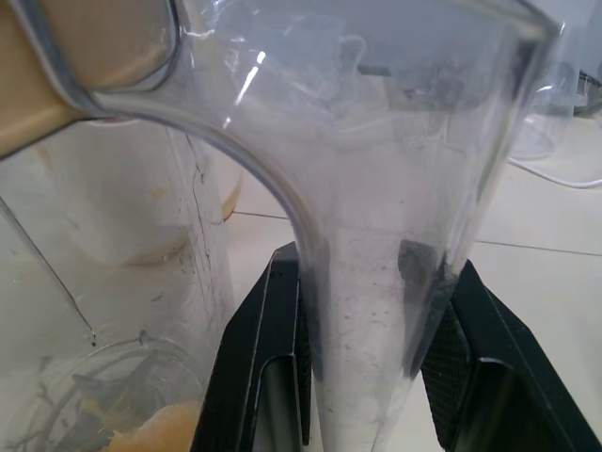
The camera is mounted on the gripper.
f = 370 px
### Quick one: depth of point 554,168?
13.9 inches.

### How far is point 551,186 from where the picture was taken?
13.0 inches.

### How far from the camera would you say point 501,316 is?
2.6 inches.

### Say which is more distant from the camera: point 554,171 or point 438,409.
Point 554,171.

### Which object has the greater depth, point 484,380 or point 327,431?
Point 327,431.

